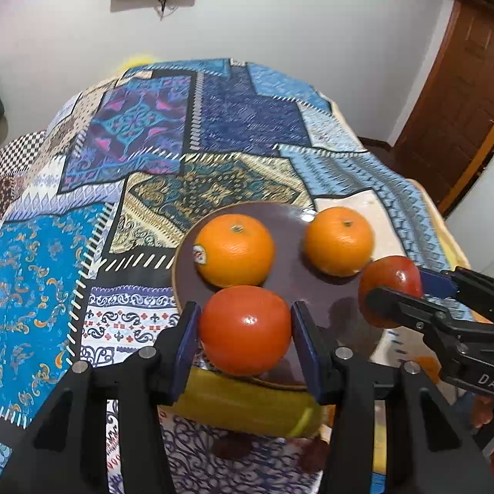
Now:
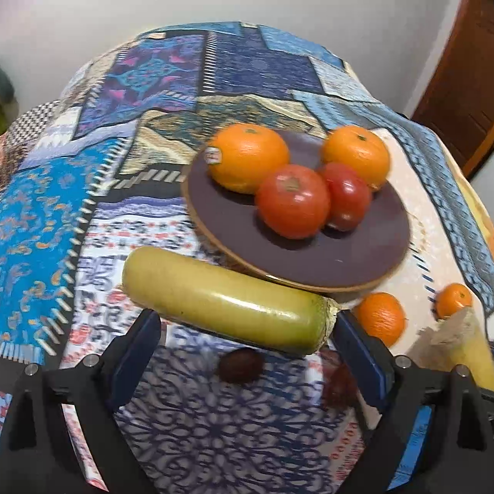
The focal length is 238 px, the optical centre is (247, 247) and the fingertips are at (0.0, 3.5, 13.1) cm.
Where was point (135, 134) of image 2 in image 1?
[121, 201]
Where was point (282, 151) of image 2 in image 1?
[266, 249]
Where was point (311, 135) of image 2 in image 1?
[296, 206]
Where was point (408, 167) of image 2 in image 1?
[391, 233]
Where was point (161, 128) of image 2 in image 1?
[146, 198]
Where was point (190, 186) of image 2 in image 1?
[178, 278]
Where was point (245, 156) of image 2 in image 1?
[230, 259]
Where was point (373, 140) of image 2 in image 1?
[358, 223]
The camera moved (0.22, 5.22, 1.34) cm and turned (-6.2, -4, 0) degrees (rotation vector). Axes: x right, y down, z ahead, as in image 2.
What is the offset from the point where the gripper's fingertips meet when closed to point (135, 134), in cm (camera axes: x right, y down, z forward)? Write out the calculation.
Match in image 1: (121, 201)
Lens distortion: too large to triangulate
Depth ≈ 23.2 cm
Right of the camera ≈ -13.1 cm
Down from the camera ≈ -13.2 cm
Offset = (right, down, depth) - fingertips = (-13.1, -13.2, 23.2) - (0.0, 3.5, 13.1) = (-13.1, -16.7, 10.1) cm
Between the fingers? no
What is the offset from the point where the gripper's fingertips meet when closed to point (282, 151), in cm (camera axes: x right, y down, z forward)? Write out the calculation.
Match in image 1: (266, 249)
Lens distortion: too large to triangulate
Depth ≈ 16.5 cm
Right of the camera ≈ 2.6 cm
Down from the camera ≈ -7.1 cm
Offset = (right, down, depth) - fingertips = (2.6, -7.1, 16.5) - (0.0, 3.5, 13.1) = (2.6, -10.6, 3.4) cm
Between the fingers? no
